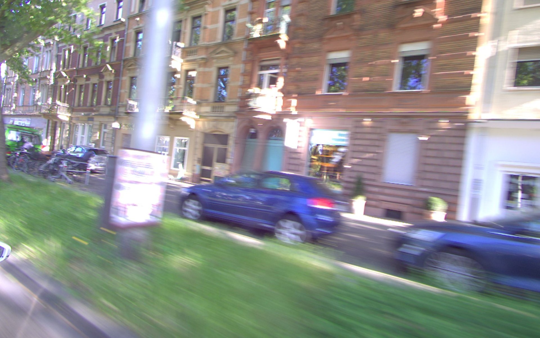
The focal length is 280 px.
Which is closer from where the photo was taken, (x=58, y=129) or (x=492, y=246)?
(x=492, y=246)

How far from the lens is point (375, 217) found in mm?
11912

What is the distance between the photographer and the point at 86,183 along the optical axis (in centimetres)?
1144

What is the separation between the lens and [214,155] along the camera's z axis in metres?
17.8

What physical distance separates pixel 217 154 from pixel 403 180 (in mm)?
10815

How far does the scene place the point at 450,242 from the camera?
12.9 ft

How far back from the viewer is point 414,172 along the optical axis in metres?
11.7

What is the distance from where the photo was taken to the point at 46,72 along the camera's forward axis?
30.1 metres

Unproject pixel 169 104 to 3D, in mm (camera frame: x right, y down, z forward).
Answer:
(-7546, -5120, 20538)

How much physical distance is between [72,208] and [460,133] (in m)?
12.7

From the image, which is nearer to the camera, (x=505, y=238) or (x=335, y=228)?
(x=505, y=238)

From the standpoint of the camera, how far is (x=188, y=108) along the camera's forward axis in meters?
18.6

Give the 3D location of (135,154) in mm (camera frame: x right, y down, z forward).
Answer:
(-1628, -258, 3328)

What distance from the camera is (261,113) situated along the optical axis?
14.7m

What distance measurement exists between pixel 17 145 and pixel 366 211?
17.5 m

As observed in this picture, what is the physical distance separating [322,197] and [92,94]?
28.0m

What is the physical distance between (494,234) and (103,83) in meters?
28.2

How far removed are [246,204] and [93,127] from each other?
24.6 m

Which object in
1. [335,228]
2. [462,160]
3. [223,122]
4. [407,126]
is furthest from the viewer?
[223,122]

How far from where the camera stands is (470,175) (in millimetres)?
10579

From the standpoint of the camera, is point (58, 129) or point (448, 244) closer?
point (448, 244)

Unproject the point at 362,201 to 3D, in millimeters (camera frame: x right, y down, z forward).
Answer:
(3938, 1031, 11968)

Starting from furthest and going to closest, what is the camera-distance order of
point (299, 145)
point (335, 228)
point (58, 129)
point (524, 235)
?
point (58, 129)
point (299, 145)
point (335, 228)
point (524, 235)
